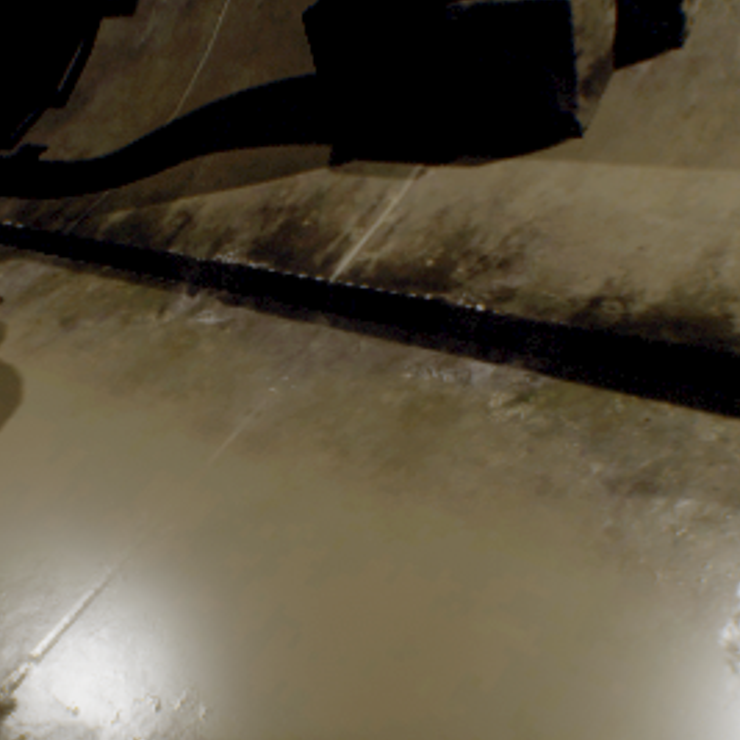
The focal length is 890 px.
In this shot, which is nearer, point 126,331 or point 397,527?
point 397,527

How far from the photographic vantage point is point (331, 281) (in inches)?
102

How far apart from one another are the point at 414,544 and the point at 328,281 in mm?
913

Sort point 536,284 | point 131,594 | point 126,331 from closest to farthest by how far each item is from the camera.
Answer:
point 131,594
point 536,284
point 126,331

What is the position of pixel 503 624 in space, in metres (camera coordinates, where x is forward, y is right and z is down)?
(1.78, 0.25, 0.50)

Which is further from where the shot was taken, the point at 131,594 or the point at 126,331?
the point at 126,331

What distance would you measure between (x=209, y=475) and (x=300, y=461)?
0.25 meters

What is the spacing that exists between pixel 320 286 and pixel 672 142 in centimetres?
98

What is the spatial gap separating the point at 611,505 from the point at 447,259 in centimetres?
86

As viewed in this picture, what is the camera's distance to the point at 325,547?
2.01m

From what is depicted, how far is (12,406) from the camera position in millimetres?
2705

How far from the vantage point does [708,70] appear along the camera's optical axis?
261cm

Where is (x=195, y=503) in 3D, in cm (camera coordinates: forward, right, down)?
(220, -45, 34)

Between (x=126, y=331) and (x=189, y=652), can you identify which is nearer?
(x=189, y=652)

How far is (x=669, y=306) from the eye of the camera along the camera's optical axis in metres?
2.17

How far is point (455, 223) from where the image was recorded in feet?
8.55

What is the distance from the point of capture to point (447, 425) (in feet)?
7.28

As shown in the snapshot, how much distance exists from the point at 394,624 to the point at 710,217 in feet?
4.12

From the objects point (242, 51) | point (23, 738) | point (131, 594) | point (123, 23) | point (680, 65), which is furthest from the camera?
point (123, 23)

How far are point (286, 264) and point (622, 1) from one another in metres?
1.14

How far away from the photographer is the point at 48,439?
253 cm

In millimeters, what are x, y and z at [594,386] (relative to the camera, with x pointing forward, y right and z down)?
(2212, 500, 50)

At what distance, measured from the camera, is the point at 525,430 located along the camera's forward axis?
2.15 metres
